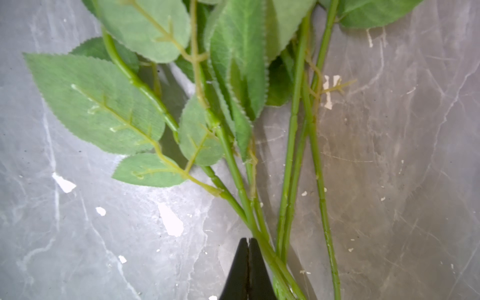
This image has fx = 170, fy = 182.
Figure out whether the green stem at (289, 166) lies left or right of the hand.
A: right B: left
A
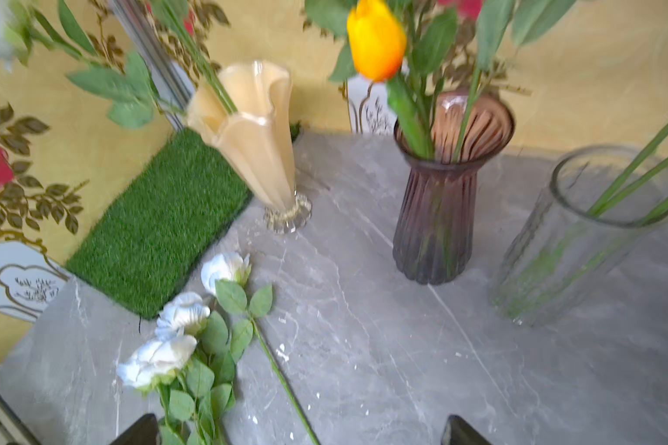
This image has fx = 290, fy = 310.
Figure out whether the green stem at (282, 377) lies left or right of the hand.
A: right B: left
B
